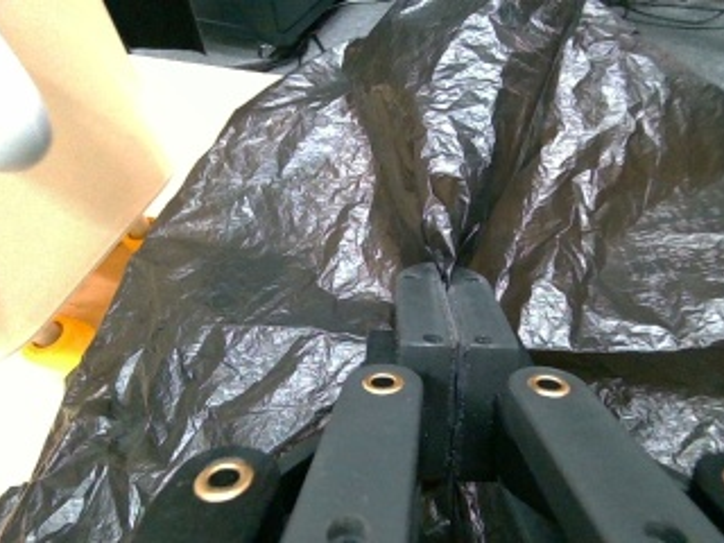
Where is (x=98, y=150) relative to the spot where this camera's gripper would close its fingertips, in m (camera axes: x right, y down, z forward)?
(-0.123, -0.056, 0.095)

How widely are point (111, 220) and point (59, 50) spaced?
0.07m

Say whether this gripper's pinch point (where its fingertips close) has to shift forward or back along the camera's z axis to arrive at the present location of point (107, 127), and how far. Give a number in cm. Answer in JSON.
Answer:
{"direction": "forward", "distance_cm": 9.5}

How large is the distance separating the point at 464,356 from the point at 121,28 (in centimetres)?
175.3

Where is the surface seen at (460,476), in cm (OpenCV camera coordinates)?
(1.6, 3.4, 8.0)

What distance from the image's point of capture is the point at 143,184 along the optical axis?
0.23 meters

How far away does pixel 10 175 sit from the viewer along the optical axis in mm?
180

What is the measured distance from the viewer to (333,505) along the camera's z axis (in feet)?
0.16

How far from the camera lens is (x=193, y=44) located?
1472 mm

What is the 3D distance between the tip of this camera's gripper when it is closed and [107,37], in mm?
168

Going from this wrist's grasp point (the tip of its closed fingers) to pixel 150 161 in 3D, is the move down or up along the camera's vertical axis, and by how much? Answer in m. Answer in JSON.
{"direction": "up", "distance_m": 0.057}

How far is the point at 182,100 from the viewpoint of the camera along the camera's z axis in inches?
16.90

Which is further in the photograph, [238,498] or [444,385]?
[444,385]

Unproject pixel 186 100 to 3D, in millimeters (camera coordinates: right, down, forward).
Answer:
(-149, -146, 428)

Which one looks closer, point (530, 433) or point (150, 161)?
point (530, 433)

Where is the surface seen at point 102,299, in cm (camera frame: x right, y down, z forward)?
(-15.7, 1.7, 30.9)

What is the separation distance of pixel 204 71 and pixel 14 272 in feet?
1.04

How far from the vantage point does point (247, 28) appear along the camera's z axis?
5.059 ft

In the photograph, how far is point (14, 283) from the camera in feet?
0.64

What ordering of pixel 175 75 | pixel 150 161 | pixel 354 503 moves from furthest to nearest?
1. pixel 175 75
2. pixel 150 161
3. pixel 354 503

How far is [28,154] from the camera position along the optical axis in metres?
0.13

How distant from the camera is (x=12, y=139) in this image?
0.12m

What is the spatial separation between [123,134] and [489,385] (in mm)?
198

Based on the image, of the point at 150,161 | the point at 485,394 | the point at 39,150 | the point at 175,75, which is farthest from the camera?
the point at 175,75

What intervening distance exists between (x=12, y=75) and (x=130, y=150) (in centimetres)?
10.2

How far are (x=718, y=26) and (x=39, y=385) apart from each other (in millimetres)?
1952

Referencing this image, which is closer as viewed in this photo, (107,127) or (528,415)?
(528,415)
